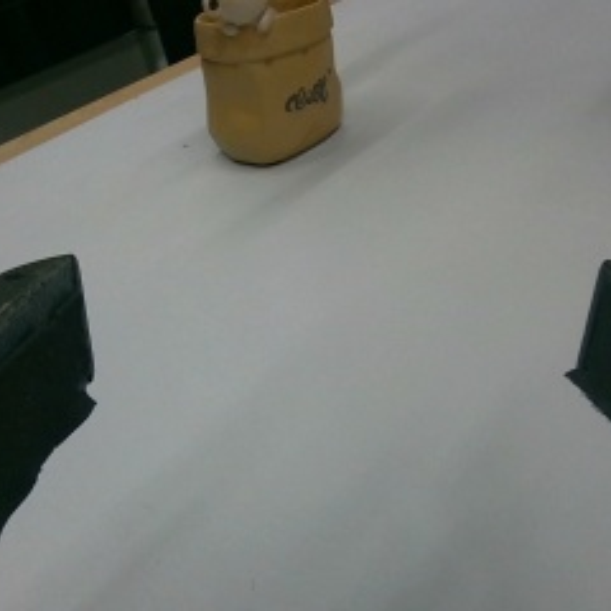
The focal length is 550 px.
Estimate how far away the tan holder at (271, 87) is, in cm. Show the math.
True size ≈ 7.7 cm
Edge pixels: (205, 86), (337, 71)
Size in pixels = √((337 − 205)² + (86 − 71)²) = 133 px
Distance from the camera = focal length × true size ÷ size in pixels = 550 × 7.7 ÷ 133 = 31.8 cm
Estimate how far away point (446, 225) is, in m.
0.26
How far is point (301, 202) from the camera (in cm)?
29.2
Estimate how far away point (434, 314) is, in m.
0.21
